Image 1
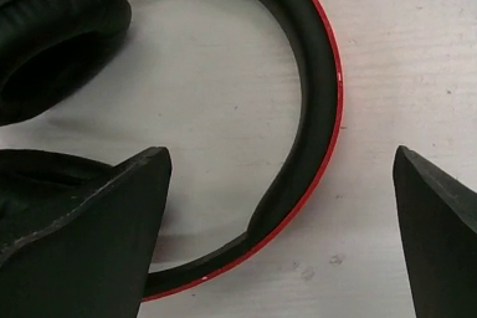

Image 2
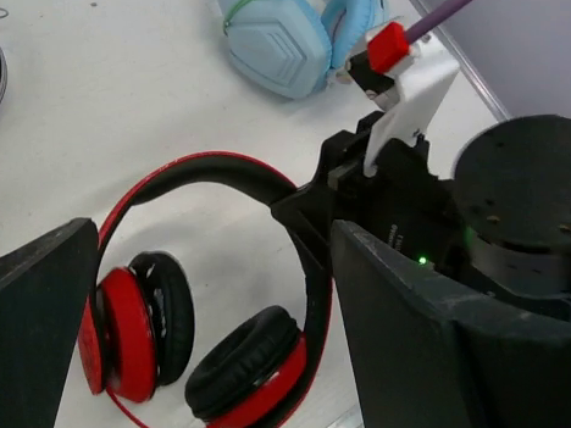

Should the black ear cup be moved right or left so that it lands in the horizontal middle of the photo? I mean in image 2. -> Right
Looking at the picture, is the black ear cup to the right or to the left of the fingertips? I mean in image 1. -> Left
